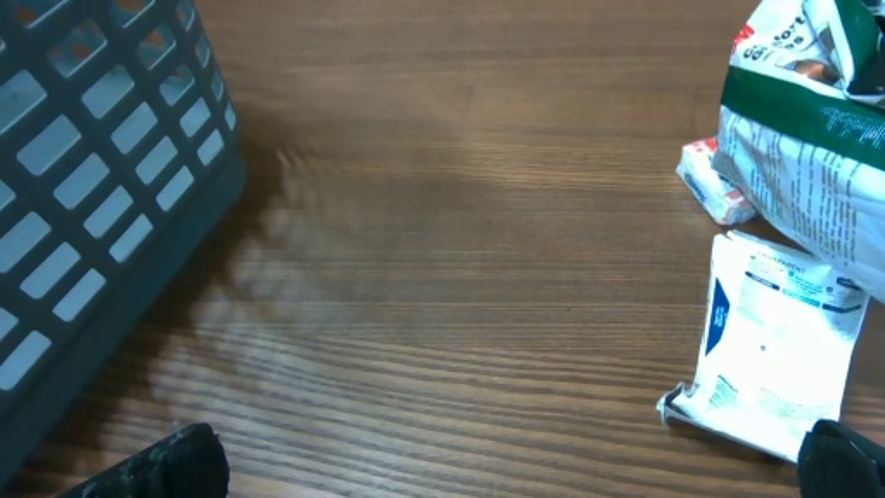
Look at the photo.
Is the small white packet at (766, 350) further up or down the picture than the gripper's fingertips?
up

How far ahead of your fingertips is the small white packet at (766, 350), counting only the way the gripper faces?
roughly 15.2cm

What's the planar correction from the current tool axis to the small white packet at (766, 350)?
12.1cm to the right, 8.8cm down

